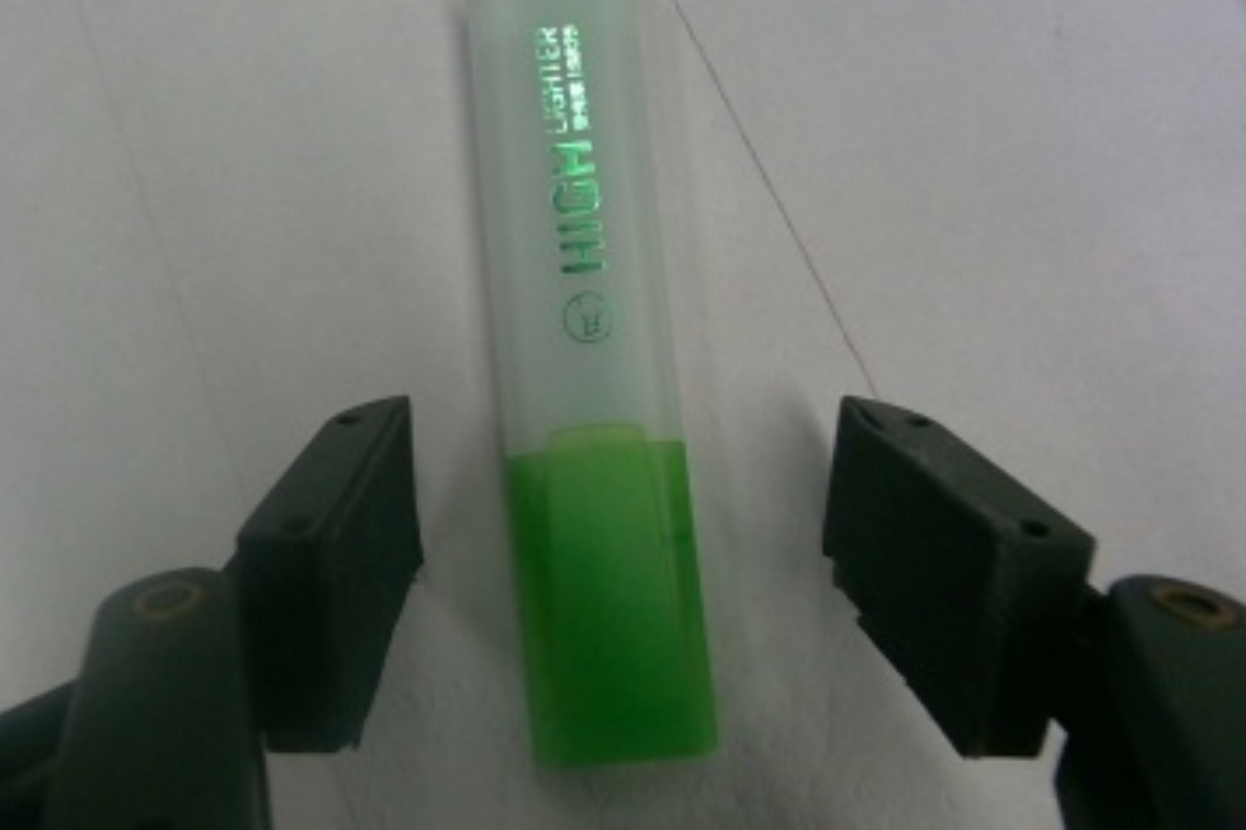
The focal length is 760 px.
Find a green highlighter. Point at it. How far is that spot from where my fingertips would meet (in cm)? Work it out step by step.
Where the fingertips would meet: at (614, 467), depth ≈ 11.2 cm
Green highlighter: at (589, 415), depth ≈ 9.8 cm
Forward = object depth − fingertip depth = 9.8 − 11.2 = -1.4 cm
Right of the fingertips ≈ -0.4 cm
Down from the fingertips ≈ -0.8 cm
Total distance = √(forward² + right² + down²) = √((-1.4)² + (-0.4)² + (-0.8)²) = 1.7 cm
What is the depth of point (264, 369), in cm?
11.5
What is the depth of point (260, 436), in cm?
11.4
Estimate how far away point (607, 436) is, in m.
0.10
